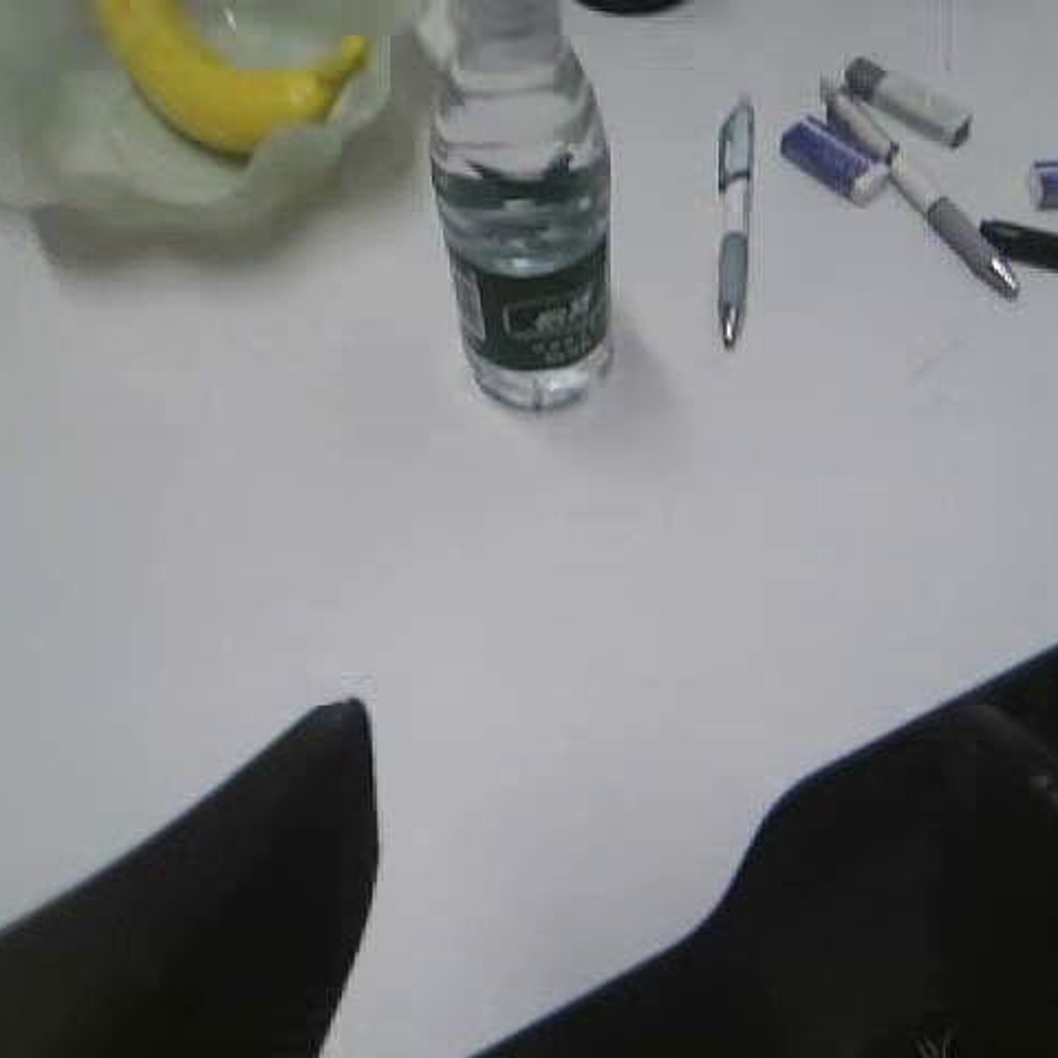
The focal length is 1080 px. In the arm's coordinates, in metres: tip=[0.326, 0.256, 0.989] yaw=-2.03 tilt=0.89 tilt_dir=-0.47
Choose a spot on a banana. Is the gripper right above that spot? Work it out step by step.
Banana: at (219, 104)
Where the gripper would land: (617, 988)
Error right in the picture ≈ -0.176 m
Error up in the picture ≈ 0.340 m
Picture right, in the arm's axes = (cos(yaw), sin(yaw)) = (cos(-2.03), sin(-2.03)) = (-0.443, -0.896)
Picture up, in the arm's axes = (-sin(yaw), cos(yaw)) = (0.896, -0.443)
Move = error right × picture right + error up × picture up = -0.176 × (-0.443, -0.896) + 0.340 × (0.896, -0.443) = (0.383, 0.007) m
Goal = tip + move = (0.326, 0.256) + (0.383, 0.007) = (0.709, 0.263) m
Distance to move = √(0.383² + 0.007²) = 0.383 m
Lined up (within 0.02 m)? 0.383 ≥ 0.02, so no
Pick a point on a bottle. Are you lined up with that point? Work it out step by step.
Bottle: at (519, 131)
Where the gripper would land: (617, 988)
Error right in the picture ≈ -0.035 m
Error up in the picture ≈ 0.217 m
Picture right, in the arm's axes = (cos(yaw), sin(yaw)) = (cos(-2.03), sin(-2.03)) = (-0.443, -0.896)
Picture up, in the arm's axes = (-sin(yaw), cos(yaw)) = (0.896, -0.443)
Move = error right × picture right + error up × picture up = -0.035 × (-0.443, -0.896) + 0.217 × (0.896, -0.443) = (0.210, -0.065) m
Goal = tip + move = (0.326, 0.256) + (0.210, -0.065) = (0.536, 0.191) m
Distance to move = √(0.210² + (-0.065)²) = 0.220 m
Lined up (within 0.02 m)? 0.220 ≥ 0.02, so no
